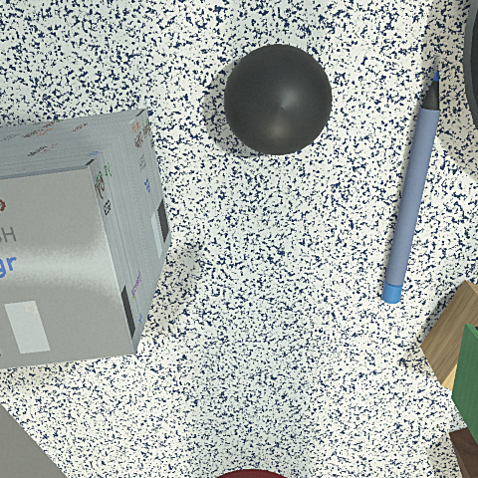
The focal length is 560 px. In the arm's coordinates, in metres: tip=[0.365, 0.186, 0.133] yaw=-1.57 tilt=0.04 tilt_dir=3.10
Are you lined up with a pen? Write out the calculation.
Pen: pixel (412, 193)
Where the gripper would land: (216, 149)
Error right in the image ≈ 0.087 m
Error up in the image ≈ -0.015 m
Image right, in the arm's axes = (cos(yaw), sin(yaw)) = (cos(-1.57), sin(-1.57)) = (0.001, -1.000)
Image up, in the arm's axes = (-sin(yaw), cos(yaw)) = (1.000, 0.001)
Move = error right × image right + error up × image up = 0.087 × (0.001, -1.000) + (-0.015) × (1.000, 0.001) = (-0.015, -0.087) m
New position = tip + move = (0.365, 0.186) + (-0.015, -0.087) = (0.350, 0.099) m
Length of the move = √((-0.015)² + (-0.087)²) = 0.088 m
Lined up (within 0.02 m)? 0.088 ≥ 0.02, so no
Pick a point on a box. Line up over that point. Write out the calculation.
Box: pixel (41, 242)
Where the gripper would land: (216, 149)
Error right in the image ≈ -0.046 m
Error up in the image ≈ -0.006 m
Image right, in the arm's axes = (cos(yaw), sin(yaw)) = (cos(-1.57), sin(-1.57)) = (0.001, -1.000)
Image up, in the arm's axes = (-sin(yaw), cos(yaw)) = (1.000, 0.001)
Move = error right × image right + error up × image up = -0.046 × (0.001, -1.000) + (-0.006) × (1.000, 0.001) = (-0.006, 0.046) m
New position = tip + move = (0.365, 0.186) + (-0.006, 0.046) = (0.359, 0.232) m
Length of the move = √((-0.006)² + 0.046²) = 0.046 m
Lined up already (within 0.02 m)? 0.046 ≥ 0.02, so no
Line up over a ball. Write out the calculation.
Ball: pixel (278, 100)
Where the gripper would land: (216, 149)
Error right in the image ≈ 0.023 m
Error up in the image ≈ 0.029 m
Image right, in the arm's axes = (cos(yaw), sin(yaw)) = (cos(-1.57), sin(-1.57)) = (0.001, -1.000)
Image up, in the arm's axes = (-sin(yaw), cos(yaw)) = (1.000, 0.001)
Move = error right × image right + error up × image up = 0.023 × (0.001, -1.000) + 0.029 × (1.000, 0.001) = (0.029, -0.023) m
New position = tip + move = (0.365, 0.186) + (0.029, -0.023) = (0.394, 0.163) m
Length of the move = √(0.029² + (-0.023)²) = 0.037 m
Lined up already (within 0.02 m)? 0.037 ≥ 0.02, so no
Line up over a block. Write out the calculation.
Block: pixel (477, 313)
Where the gripper would land: (216, 149)
Error right in the image ≈ 0.120 m
Error up in the image ≈ -0.066 m
Image right, in the arm's axes = (cos(yaw), sin(yaw)) = (cos(-1.57), sin(-1.57)) = (0.001, -1.000)
Image up, in the arm's axes = (-sin(yaw), cos(yaw)) = (1.000, 0.001)
Move = error right × image right + error up × image up = 0.120 × (0.001, -1.000) + (-0.066) × (1.000, 0.001) = (-0.066, -0.120) m
New position = tip + move = (0.365, 0.186) + (-0.066, -0.120) = (0.299, 0.066) m
Length of the move = √((-0.066)² + (-0.120)²) = 0.137 m
Lined up already (within 0.02 m)? 0.137 ≥ 0.02, so no
